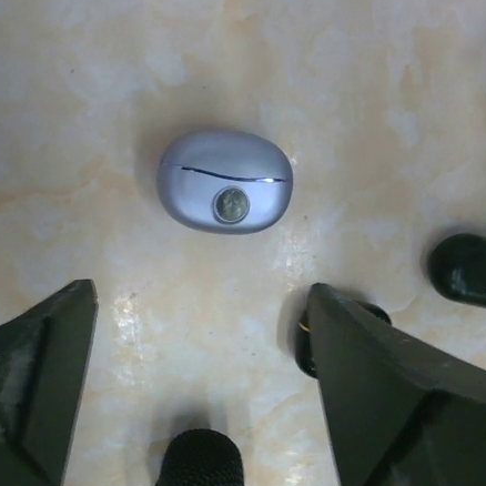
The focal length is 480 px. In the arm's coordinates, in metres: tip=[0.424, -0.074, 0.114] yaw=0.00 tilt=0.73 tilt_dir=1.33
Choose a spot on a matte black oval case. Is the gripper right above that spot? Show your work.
Matte black oval case: pixel (482, 269)
Where the gripper would land: (157, 241)
Offset right in the picture ≈ 0.173 m
Offset up in the picture ≈ -0.018 m
Picture right, in the arm's axes = (cos(yaw), sin(yaw)) = (cos(0.00), sin(0.00)) = (1.000, 0.000)
Picture up, in the arm's axes = (-sin(yaw), cos(yaw)) = (0.000, 1.000)
Move = offset right * picture right + offset up * picture up = 0.173 * (1.000, 0.000) + (-0.018) * (0.000, 1.000) = (0.173, -0.018) m
Goal = tip + move = (0.424, -0.074) + (0.173, -0.018) = (0.597, -0.092) m
Distance to move = sqrt(0.173^2 + (-0.018)^2) = 0.174 m
Lined up (within 0.02 m)? 0.174 >= 0.02, so no
